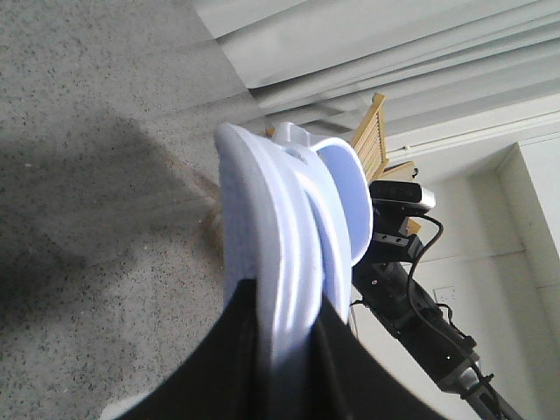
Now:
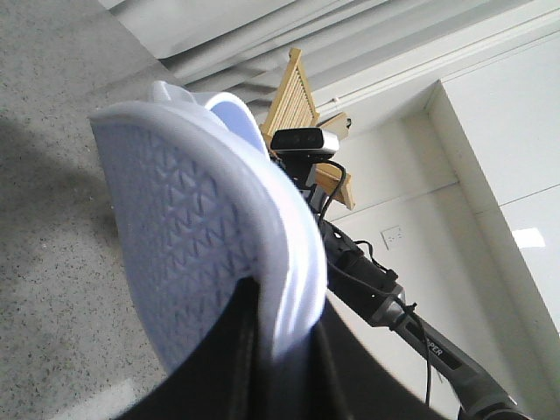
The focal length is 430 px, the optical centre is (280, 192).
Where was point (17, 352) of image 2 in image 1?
[113, 345]
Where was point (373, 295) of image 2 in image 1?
[447, 357]
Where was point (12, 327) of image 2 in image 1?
[113, 320]
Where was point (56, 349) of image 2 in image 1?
[143, 349]
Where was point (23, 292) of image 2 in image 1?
[125, 289]
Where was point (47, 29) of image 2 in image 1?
[170, 50]
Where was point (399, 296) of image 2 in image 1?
[476, 363]
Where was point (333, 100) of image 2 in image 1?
[404, 148]
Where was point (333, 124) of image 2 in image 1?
[399, 172]
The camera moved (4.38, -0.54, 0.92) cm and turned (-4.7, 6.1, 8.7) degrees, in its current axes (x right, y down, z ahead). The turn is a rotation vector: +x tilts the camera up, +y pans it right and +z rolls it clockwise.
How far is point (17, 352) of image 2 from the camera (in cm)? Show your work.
Same point in image 1: (113, 345)
Lens distortion: small
With the camera's turn undone = (113, 345) rotated by (4.7, -6.1, -8.7) degrees = (87, 339)
Disparity in x = 87 - 17 = 70 px
Pixels from centre = 87 - 280 = -193 px
Depth = (focal length * move right - pixels from centre * move ahead) / disparity = (430 * 4.38 - (-193) * 0.92) / 70 = (1883.4 - (-177.56)) / 70 = 2060.96 / 70 = 29.4 cm
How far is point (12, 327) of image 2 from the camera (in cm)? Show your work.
Same point in image 1: (113, 320)
Lens distortion: small
With the camera's turn undone = (113, 320) rotated by (4.7, -6.1, -8.7) degrees = (82, 315)
Disparity in x = 82 - 12 = 70 px
Pixels from centre = 82 - 280 = -198 px
Depth = (focal length * move right - pixels from centre * move ahead) / disparity = (430 * 4.38 - (-198) * 0.92) / 70 = (1883.4 - (-182.16)) / 70 = 2065.56 / 70 = 29.5 cm
